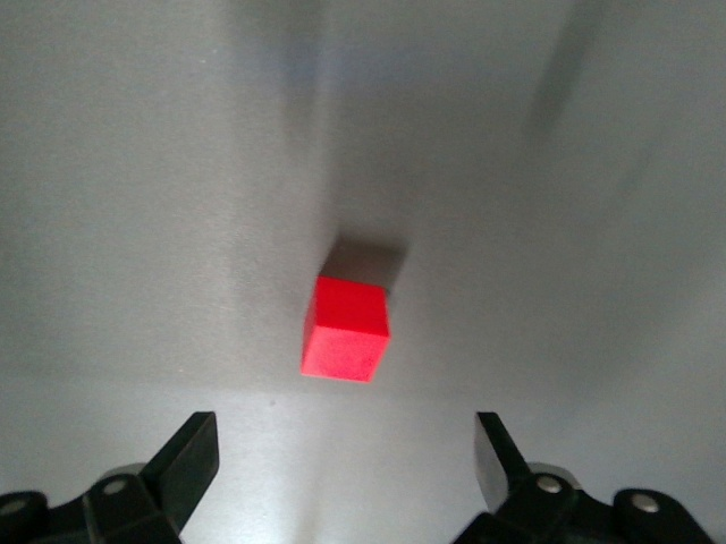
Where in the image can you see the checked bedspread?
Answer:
The camera can't see the checked bedspread from here.
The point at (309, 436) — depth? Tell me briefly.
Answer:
From where the picture was taken, the point at (309, 436) is about 0.315 meters away.
